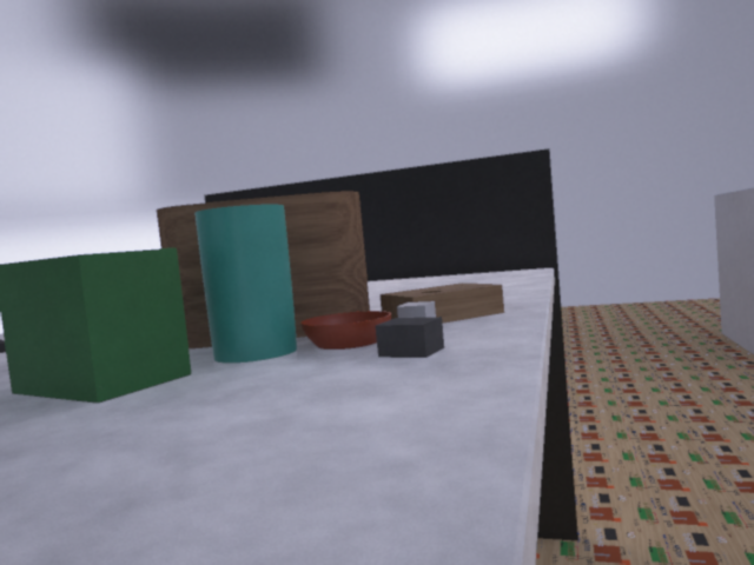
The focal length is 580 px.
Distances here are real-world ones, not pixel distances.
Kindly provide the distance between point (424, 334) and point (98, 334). ~22 centimetres
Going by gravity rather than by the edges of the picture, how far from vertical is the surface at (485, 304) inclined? ~0 deg
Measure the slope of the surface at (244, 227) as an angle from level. ~90 deg
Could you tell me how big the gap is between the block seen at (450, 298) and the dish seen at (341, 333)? ~4 centimetres
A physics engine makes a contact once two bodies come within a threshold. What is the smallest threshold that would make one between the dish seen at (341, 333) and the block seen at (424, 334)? ~2 centimetres
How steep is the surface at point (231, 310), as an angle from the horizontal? ~89 deg
